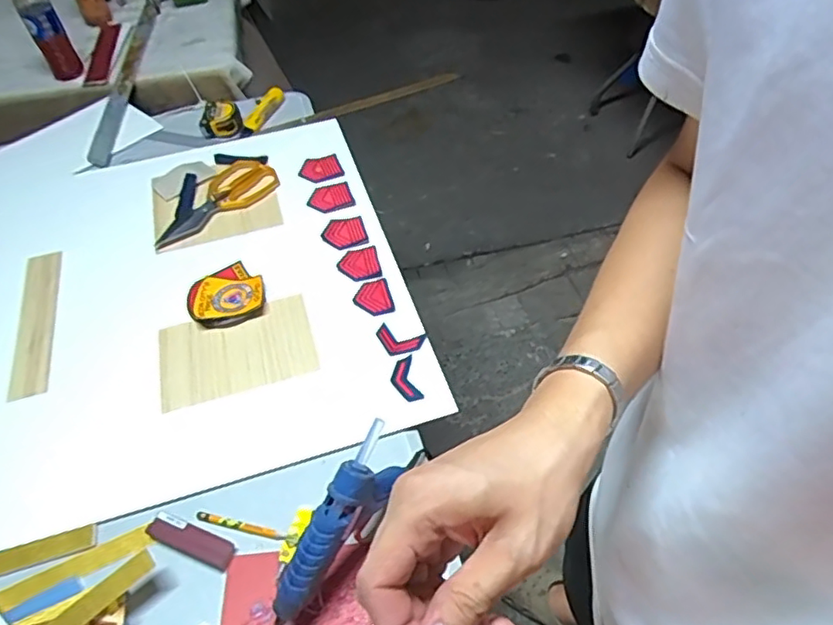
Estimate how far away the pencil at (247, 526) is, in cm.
63.1
